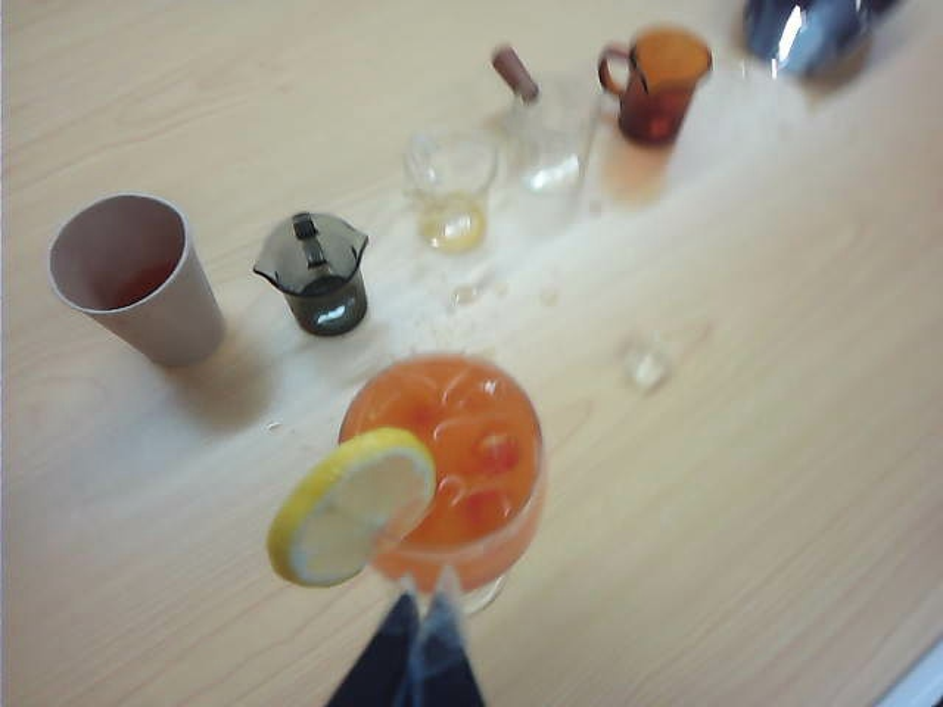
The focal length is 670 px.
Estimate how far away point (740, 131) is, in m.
0.534
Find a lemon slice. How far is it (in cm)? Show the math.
Location: (372, 492)
Edges: (278, 572), (424, 444)
Size in the image = √((424 − 278)² + (572 − 444)²) = 194 px
Physical size ≈ 5.3 cm
Distance = focal length × physical size ÷ size in the image = 670 × 5.3 ÷ 194 = 18.3 cm
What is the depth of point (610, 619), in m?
0.378
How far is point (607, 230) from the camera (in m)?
0.490
